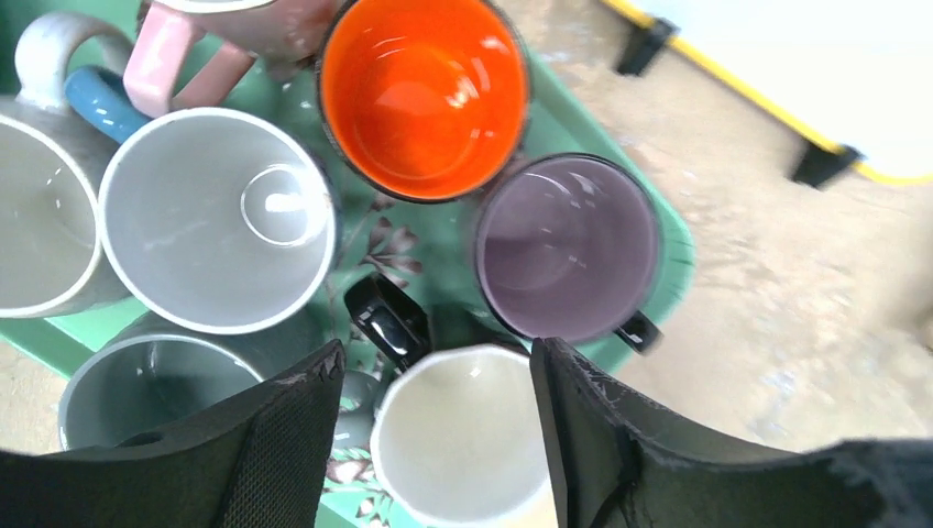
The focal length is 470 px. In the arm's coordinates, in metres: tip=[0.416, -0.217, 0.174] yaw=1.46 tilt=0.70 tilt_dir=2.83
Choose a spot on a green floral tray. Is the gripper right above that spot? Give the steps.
Green floral tray: at (399, 235)
Spot straight below the gripper: (418, 275)
Offset right in the image ≈ -0.011 m
Offset up in the image ≈ 0.024 m
Image right, in the arm's axes = (cos(yaw), sin(yaw)) = (cos(1.46), sin(1.46)) = (0.111, 0.994)
Image up, in the arm's axes = (-sin(yaw), cos(yaw)) = (-0.994, 0.111)
Move = offset right * image right + offset up * image up = -0.011 * (0.111, 0.994) + 0.024 * (-0.994, 0.111) = (-0.025, -0.008) m
New position = tip + move = (0.416, -0.217) + (-0.025, -0.008) = (0.391, -0.225) m
Length of the move = sqrt((-0.025)^2 + (-0.008)^2) = 0.026 m
Lined up (within 0.02 m)? 0.026 >= 0.02, so no
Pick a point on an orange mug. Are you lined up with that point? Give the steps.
Orange mug: at (423, 65)
Spot straight below the gripper: (418, 275)
Offset right in the image ≈ 0.002 m
Offset up in the image ≈ 0.119 m
Image right, in the arm's axes = (cos(yaw), sin(yaw)) = (cos(1.46), sin(1.46)) = (0.111, 0.994)
Image up, in the arm's axes = (-sin(yaw), cos(yaw)) = (-0.994, 0.111)
Move = offset right * image right + offset up * image up = 0.002 * (0.111, 0.994) + 0.119 * (-0.994, 0.111) = (-0.118, 0.015) m
New position = tip + move = (0.416, -0.217) + (-0.118, 0.015) = (0.298, -0.202) m
Length of the move = sqrt((-0.118)^2 + 0.015^2) = 0.119 m
Lined up (within 0.02 m)? 0.119 >= 0.02, so no
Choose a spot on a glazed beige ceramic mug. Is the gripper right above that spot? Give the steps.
Glazed beige ceramic mug: at (273, 30)
Spot straight below the gripper: (418, 275)
Offset right in the image ≈ -0.059 m
Offset up in the image ≈ 0.107 m
Image right, in the arm's axes = (cos(yaw), sin(yaw)) = (cos(1.46), sin(1.46)) = (0.111, 0.994)
Image up, in the arm's axes = (-sin(yaw), cos(yaw)) = (-0.994, 0.111)
Move = offset right * image right + offset up * image up = -0.059 * (0.111, 0.994) + 0.107 * (-0.994, 0.111) = (-0.113, -0.047) m
New position = tip + move = (0.416, -0.217) + (-0.113, -0.047) = (0.303, -0.264) m
Length of the move = sqrt((-0.113)^2 + (-0.047)^2) = 0.122 m
Lined up (within 0.02 m)? 0.122 >= 0.02, so no
